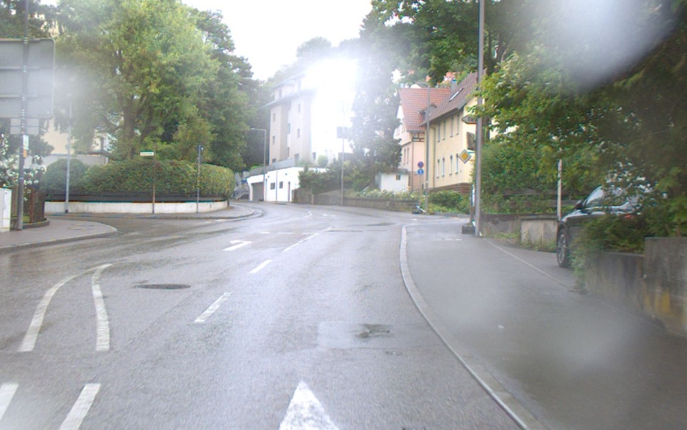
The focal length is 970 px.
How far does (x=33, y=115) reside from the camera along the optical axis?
2633cm

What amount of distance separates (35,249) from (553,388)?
1641 centimetres

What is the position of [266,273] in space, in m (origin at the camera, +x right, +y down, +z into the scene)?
(-1.30, 0.95, 16.39)

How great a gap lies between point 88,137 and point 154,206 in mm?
5422

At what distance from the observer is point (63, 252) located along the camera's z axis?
20.5 meters

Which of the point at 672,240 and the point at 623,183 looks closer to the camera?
the point at 672,240

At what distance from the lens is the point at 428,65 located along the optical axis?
38.5m

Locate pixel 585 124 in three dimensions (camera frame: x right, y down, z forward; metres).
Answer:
(3.03, -1.08, 12.40)

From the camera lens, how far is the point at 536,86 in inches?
497

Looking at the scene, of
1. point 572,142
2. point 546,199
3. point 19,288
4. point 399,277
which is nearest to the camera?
point 572,142

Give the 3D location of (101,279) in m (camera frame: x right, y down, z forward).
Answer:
(-3.87, 0.98, 15.36)

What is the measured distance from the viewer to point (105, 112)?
157 ft

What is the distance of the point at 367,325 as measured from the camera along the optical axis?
1078 cm

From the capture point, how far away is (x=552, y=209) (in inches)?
1207

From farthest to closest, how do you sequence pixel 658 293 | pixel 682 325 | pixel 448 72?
pixel 448 72
pixel 658 293
pixel 682 325

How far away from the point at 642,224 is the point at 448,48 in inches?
928

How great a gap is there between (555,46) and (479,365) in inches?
143

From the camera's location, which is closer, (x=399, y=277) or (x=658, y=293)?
(x=658, y=293)

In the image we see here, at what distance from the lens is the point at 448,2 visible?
35640 millimetres

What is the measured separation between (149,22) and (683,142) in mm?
38853

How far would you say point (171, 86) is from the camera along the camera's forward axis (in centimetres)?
4576

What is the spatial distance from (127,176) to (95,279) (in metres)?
29.4

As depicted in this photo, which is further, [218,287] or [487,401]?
[218,287]
